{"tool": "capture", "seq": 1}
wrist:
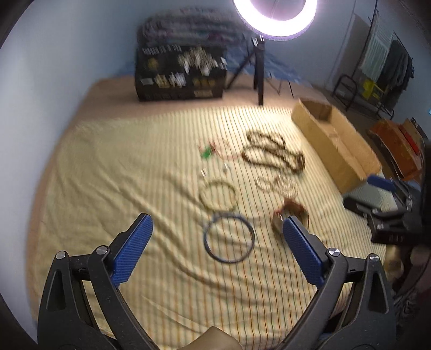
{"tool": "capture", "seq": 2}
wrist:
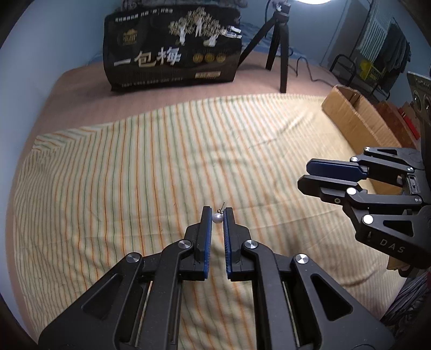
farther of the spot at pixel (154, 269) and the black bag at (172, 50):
the black bag at (172, 50)
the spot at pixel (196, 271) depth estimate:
66 mm
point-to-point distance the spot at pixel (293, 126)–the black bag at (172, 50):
229 mm
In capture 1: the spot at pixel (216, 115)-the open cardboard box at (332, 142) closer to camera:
the open cardboard box at (332, 142)
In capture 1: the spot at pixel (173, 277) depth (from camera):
176 mm
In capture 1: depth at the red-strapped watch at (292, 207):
243 mm
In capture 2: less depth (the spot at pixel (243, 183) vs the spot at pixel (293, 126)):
the spot at pixel (243, 183)
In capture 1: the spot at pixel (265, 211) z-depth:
245 mm
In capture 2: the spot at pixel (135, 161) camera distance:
169 mm
